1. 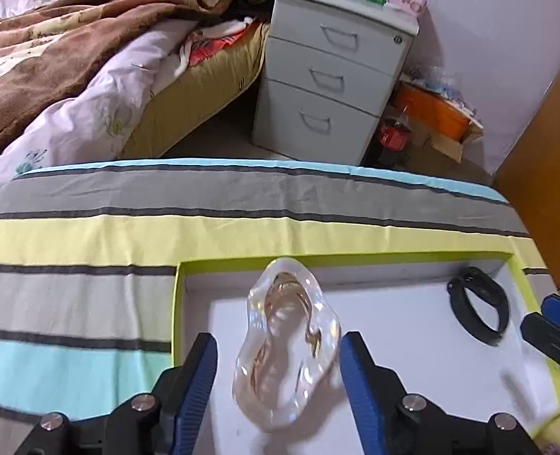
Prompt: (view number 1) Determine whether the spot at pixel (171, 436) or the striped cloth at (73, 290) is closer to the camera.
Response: The spot at pixel (171, 436).

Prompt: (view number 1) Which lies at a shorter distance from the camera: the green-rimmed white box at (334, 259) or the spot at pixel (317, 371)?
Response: The spot at pixel (317, 371).

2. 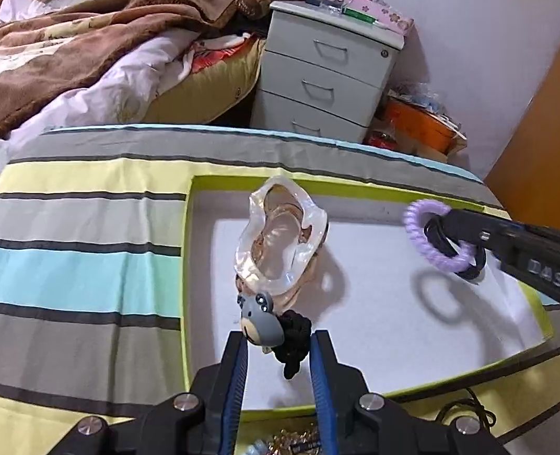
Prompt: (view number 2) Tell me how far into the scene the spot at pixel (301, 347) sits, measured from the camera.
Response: 11.6 cm.

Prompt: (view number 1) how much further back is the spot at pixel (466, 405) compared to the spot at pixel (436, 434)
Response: 11.1 cm.

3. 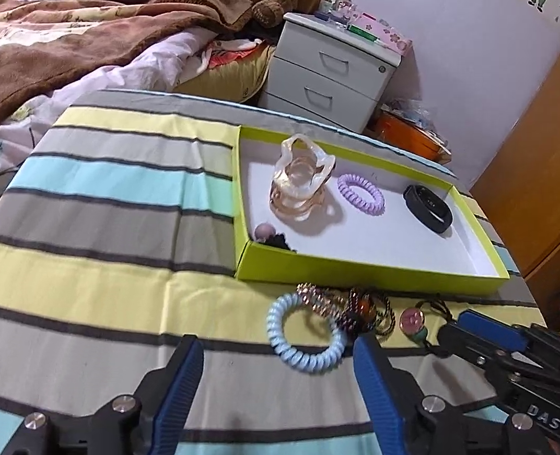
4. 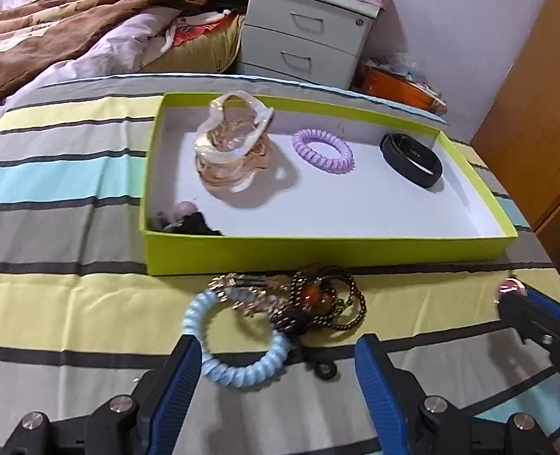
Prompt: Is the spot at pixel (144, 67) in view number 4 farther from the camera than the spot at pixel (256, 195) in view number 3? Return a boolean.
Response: True

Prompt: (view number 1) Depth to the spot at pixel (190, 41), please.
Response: 68.0 cm.

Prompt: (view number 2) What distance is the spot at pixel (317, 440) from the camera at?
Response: 12.0 cm.

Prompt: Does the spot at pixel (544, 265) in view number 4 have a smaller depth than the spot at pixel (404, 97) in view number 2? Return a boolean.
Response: True

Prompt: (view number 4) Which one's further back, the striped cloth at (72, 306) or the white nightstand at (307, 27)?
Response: The white nightstand.

